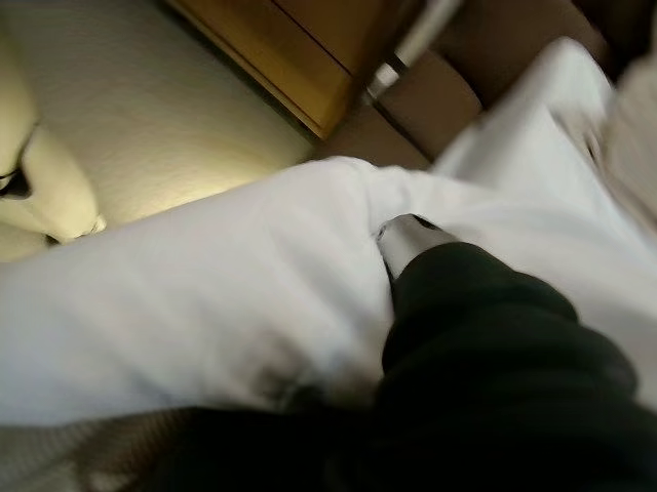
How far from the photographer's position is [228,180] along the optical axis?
23.69 inches

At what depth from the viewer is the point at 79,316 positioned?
0.136 m

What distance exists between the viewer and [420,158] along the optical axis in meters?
0.549
